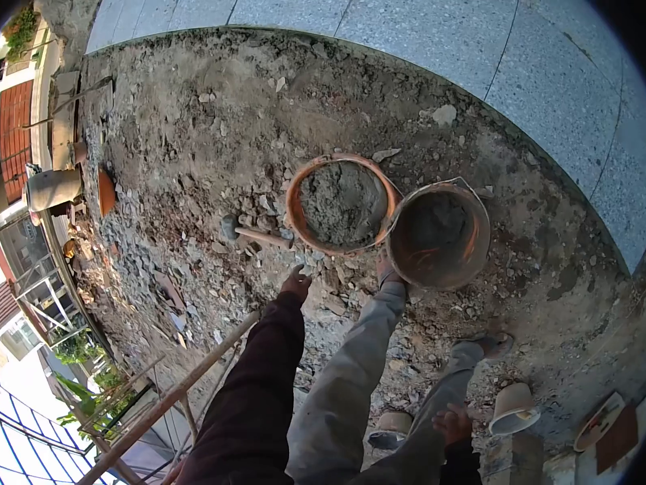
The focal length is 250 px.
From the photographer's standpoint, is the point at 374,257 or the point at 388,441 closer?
the point at 374,257

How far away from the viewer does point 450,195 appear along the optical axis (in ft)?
1.87

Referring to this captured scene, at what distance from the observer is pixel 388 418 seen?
3.115 ft

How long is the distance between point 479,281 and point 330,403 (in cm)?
54.9

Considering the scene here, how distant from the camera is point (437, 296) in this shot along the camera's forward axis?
2.321 feet

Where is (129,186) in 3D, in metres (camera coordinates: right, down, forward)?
(-1.237, -0.393, 1.219)

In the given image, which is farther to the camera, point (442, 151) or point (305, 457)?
point (442, 151)

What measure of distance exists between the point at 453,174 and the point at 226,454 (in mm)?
699

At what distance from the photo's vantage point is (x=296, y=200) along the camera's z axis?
620mm

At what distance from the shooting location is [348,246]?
1.995ft

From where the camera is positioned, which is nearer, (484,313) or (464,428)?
(464,428)

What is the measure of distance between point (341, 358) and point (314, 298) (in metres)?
0.41

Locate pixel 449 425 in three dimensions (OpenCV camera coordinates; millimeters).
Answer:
(264, 357, 350)

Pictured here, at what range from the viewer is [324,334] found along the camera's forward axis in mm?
984

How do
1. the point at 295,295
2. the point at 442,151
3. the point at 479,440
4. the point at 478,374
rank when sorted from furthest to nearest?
1. the point at 479,440
2. the point at 478,374
3. the point at 442,151
4. the point at 295,295

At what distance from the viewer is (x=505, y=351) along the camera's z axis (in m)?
0.64

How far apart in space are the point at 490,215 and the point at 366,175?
365 millimetres

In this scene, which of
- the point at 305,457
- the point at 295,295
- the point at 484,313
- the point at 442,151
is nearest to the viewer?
the point at 305,457

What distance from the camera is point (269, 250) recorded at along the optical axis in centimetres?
91.2

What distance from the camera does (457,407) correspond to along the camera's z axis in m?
0.39

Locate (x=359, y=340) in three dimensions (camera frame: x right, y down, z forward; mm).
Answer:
(88, 224, 540)

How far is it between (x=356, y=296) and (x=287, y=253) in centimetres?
29.1

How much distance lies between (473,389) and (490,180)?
84.8cm
